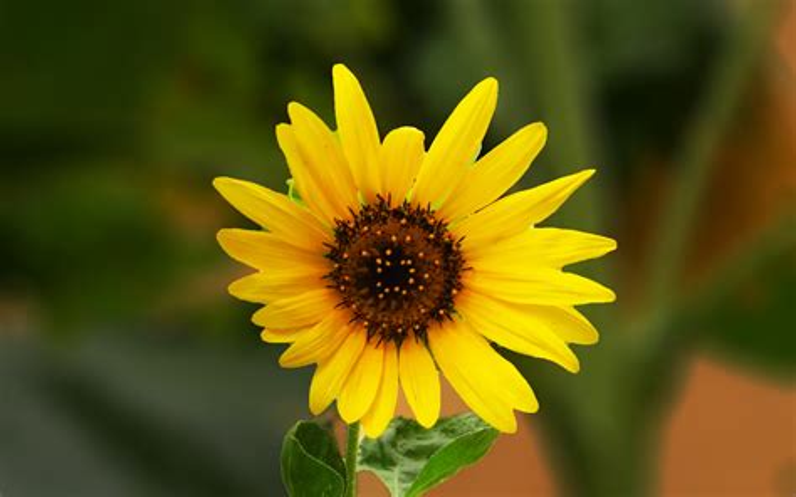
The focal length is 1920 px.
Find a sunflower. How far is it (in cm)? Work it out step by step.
Pixel: (412, 261)
Edges: (214, 183), (597, 334)
Size in the image = √((597 - 214)² + (334 - 183)²) = 412 px
Real size ≈ 8.7 cm
Depth = focal length · real size / size in the image = 1920 · 8.7 / 412 = 40.5 cm
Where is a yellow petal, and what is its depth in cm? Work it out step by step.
Pixel: (539, 287)
Edges: (466, 281), (615, 296)
Size in the image = √((615 - 466)² + (296 - 281)²) = 150 px
Real size ≈ 3.1 cm
Depth = focal length · real size / size in the image = 1920 · 3.1 / 150 = 39.7 cm
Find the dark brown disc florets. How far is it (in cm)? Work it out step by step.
Pixel: (395, 269)
Edges: (363, 207), (425, 334)
Size in the image = √((425 - 363)² + (334 - 207)²) = 141 px
Real size ≈ 3.1 cm
Depth = focal length · real size / size in the image = 1920 · 3.1 / 141 = 42.2 cm
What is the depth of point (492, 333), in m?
0.399
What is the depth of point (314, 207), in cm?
40.8
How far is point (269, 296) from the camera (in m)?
0.408
